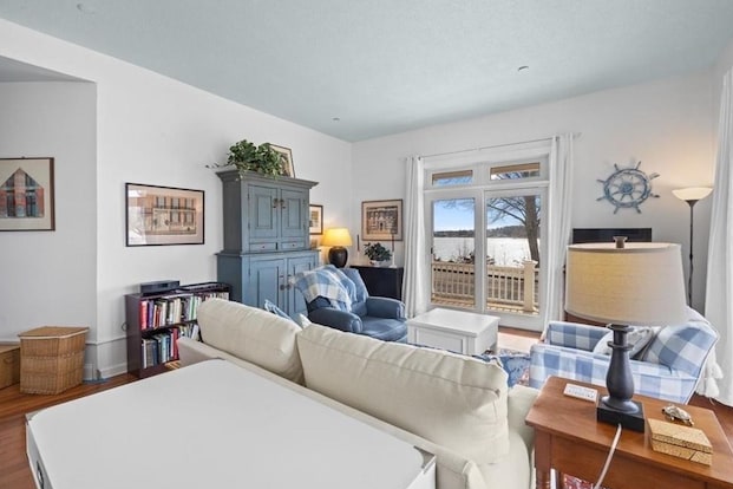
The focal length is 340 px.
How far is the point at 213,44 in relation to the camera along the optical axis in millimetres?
2748

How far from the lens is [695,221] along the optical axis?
3.27 m

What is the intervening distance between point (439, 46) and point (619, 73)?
1.92m

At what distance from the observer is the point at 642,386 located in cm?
161

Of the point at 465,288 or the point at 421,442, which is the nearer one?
the point at 421,442

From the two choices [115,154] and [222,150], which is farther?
[222,150]

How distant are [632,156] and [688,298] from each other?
152 cm

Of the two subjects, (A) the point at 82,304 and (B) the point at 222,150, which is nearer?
(A) the point at 82,304

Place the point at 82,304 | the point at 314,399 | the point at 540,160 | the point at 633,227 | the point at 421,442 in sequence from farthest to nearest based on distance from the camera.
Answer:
the point at 540,160 → the point at 633,227 → the point at 82,304 → the point at 314,399 → the point at 421,442

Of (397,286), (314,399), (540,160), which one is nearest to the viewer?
(314,399)

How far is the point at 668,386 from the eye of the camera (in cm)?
157

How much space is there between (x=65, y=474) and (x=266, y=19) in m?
2.72

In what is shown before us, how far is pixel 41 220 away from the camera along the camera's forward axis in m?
2.93

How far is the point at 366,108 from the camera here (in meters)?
4.13

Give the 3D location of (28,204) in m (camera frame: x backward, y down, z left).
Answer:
(-2.93, -0.34, 2.91)

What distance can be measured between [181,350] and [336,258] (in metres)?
3.33

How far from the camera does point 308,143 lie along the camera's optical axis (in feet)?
16.3

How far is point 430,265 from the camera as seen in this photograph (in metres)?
5.11

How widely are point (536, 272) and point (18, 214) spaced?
5.39 meters

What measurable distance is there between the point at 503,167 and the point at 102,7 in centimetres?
425

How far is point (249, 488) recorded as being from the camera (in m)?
0.67

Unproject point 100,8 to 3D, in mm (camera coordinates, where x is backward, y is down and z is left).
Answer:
(-2312, -1614, 1818)

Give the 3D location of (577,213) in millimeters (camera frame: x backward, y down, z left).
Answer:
(-3857, -360, -2428)
